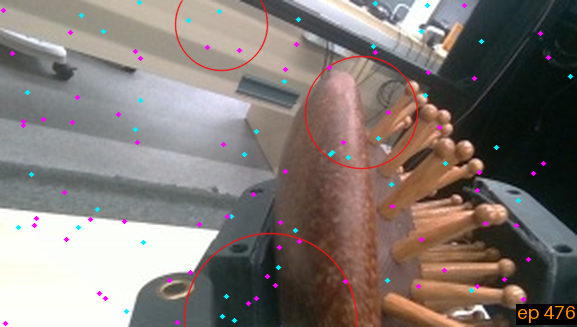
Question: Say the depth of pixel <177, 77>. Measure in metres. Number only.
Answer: 1.340

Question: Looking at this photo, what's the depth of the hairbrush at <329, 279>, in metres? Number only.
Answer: 0.071

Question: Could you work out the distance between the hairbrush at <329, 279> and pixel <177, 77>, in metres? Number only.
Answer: 1.338

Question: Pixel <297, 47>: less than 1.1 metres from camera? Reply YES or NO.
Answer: NO.

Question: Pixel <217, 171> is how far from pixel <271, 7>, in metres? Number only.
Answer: 0.805

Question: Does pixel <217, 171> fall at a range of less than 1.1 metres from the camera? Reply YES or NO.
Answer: NO.

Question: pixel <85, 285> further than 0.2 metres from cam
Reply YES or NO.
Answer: YES.

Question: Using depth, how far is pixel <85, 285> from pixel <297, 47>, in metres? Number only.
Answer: 1.184

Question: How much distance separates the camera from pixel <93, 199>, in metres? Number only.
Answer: 1.242

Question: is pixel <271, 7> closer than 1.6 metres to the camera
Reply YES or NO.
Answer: YES.

